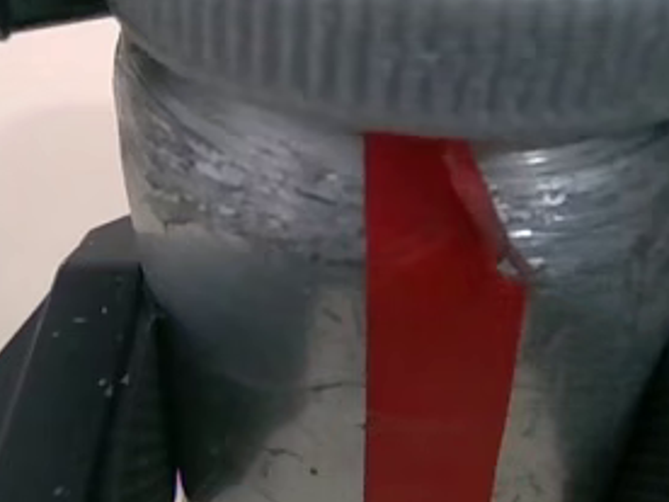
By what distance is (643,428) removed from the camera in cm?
7.6

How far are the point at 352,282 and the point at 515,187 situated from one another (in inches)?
0.45

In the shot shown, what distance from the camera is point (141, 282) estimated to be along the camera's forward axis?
0.246 feet

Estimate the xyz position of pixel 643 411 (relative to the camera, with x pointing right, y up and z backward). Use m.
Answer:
(0.024, -0.012, -0.076)

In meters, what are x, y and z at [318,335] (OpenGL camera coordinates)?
(-0.001, -0.005, -0.063)

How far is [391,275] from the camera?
0.059 metres

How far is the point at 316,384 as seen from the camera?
65 millimetres

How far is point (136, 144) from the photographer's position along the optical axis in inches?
2.59

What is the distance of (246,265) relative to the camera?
6.2cm

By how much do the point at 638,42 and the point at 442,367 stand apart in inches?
0.92

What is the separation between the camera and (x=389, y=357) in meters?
0.062

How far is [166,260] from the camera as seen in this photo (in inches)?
2.68

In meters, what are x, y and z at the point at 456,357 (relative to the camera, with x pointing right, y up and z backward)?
(0.008, -0.007, -0.062)

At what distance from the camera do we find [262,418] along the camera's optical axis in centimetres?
6.9

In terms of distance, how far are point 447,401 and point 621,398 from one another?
15 mm

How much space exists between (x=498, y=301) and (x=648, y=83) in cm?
1.6

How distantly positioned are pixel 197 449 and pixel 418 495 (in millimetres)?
19

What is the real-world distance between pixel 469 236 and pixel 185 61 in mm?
20
